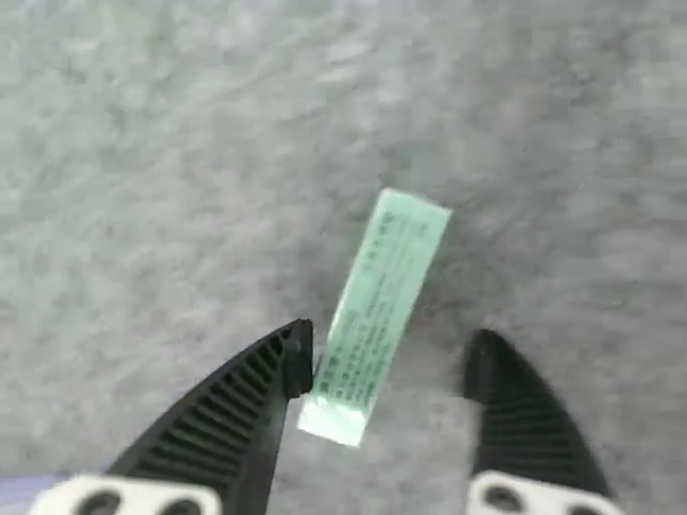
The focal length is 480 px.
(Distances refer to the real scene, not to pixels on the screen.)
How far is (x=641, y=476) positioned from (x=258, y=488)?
87 mm

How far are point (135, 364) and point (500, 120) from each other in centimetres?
11.0

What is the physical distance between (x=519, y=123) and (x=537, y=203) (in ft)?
0.061

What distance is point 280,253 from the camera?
12.1cm

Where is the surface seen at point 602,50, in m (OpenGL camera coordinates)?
(0.055, 0.046, -0.107)

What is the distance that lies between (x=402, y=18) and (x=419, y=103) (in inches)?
0.79

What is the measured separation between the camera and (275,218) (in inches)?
4.74

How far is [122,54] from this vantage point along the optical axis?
0.126 m

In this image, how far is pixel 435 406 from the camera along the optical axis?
4.60 inches

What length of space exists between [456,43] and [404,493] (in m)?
0.108

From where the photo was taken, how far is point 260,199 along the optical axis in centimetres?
12.1

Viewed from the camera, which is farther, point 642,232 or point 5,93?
point 5,93

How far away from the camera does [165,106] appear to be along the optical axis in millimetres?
124

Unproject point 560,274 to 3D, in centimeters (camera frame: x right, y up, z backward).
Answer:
(4.7, -0.4, -11.1)

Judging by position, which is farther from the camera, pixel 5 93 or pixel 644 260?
pixel 5 93

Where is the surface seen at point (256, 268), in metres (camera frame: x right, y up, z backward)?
(-0.025, -0.003, -0.122)

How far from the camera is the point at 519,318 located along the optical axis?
4.45 inches

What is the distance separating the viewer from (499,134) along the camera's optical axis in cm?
11.2

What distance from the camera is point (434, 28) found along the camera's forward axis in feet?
0.369

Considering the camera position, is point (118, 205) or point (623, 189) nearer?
point (623, 189)
